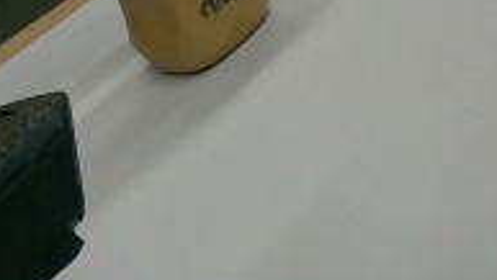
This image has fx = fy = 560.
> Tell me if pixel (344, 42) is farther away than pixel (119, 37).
No.
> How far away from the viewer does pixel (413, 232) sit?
Pixel (413, 232) sits about 18.7 cm away.
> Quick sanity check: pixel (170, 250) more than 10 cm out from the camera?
Yes.
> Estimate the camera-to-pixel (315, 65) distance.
I'd estimate 28.3 cm.
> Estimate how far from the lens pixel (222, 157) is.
It's about 25.5 cm away.
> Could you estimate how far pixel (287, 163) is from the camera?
It's about 23.7 cm away.
